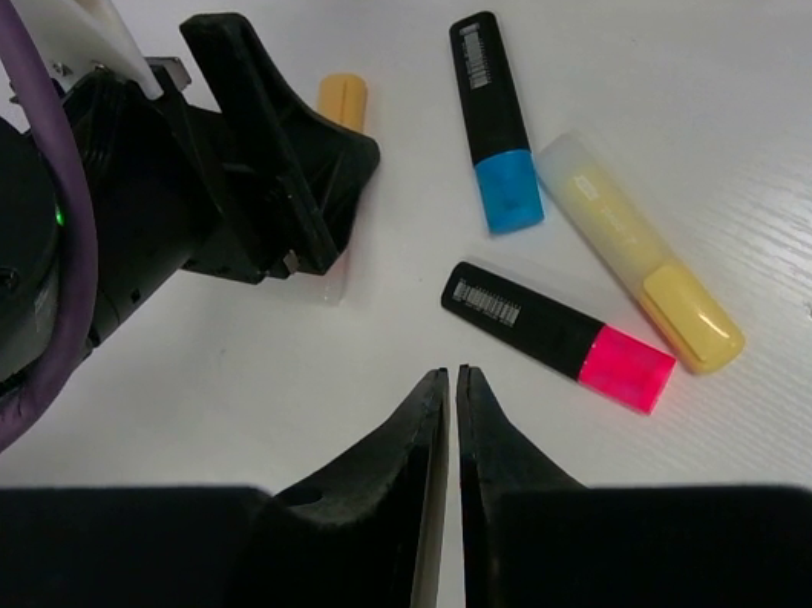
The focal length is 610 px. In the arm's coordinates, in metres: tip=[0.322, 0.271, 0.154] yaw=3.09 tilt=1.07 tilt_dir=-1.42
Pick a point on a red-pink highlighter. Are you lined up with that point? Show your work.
Red-pink highlighter: pixel (572, 343)
Where the gripper would land, going straight down: (565, 388)
Error right in the picture ≈ 0.007 m
Error up in the picture ≈ 0.017 m
Picture right, in the arm's axes = (cos(yaw), sin(yaw)) = (cos(3.09), sin(3.09)) = (-0.999, 0.052)
Picture up, in the arm's axes = (-sin(yaw), cos(yaw)) = (-0.052, -0.999)
Move = error right * picture right + error up * picture up = 0.007 * (-0.999, 0.052) + 0.017 * (-0.052, -0.999) = (-0.008, -0.017) m
Target = tip + move = (0.322, 0.271) + (-0.008, -0.017) = (0.314, 0.254) m
Distance to move = sqrt((-0.008)^2 + (-0.017)^2) = 0.019 m
Lined up (within 0.02 m)? 0.019 < 0.02, so yes
